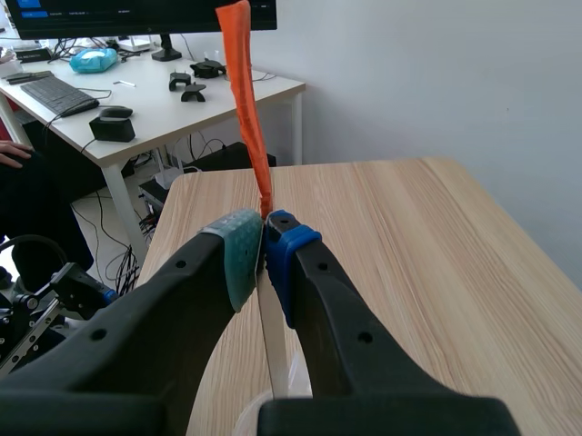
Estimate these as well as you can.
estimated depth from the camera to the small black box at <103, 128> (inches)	33
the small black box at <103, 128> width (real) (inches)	2
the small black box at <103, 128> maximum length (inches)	4
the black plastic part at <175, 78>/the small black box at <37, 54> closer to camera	black plastic part
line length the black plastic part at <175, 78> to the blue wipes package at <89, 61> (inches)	19
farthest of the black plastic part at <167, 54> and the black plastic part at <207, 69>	black plastic part at <167, 54>
